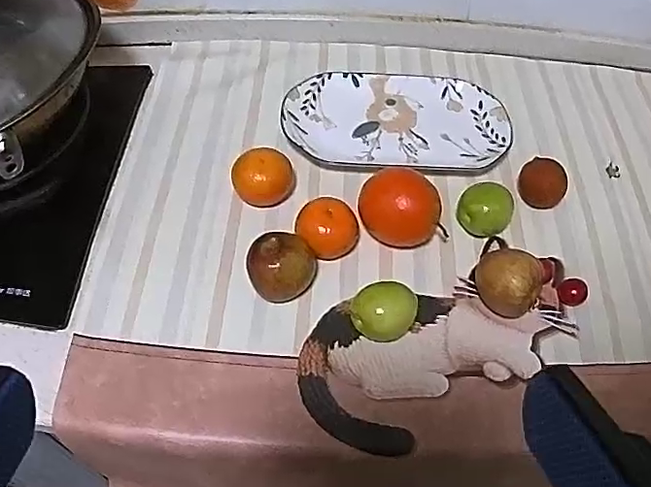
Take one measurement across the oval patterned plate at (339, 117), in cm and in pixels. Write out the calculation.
Real span ≈ 28.0 cm
Opposite edges: (281, 117), (510, 125)
Span in the image = √((510 − 281)² + (125 − 117)²) = 229 px
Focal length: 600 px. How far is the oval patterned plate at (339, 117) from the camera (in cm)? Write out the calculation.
Distance from the camera = focal length × real span / span in the image = 600 × 28.0 / 229 = 73.4 cm
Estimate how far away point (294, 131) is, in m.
0.687
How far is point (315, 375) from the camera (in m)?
0.517
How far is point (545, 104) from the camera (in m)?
0.738
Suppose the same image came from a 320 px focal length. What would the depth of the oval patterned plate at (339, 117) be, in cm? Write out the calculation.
Distance from the camera = focal length × real span / span in the image = 320 × 28.0 / 229 = 39.1 cm
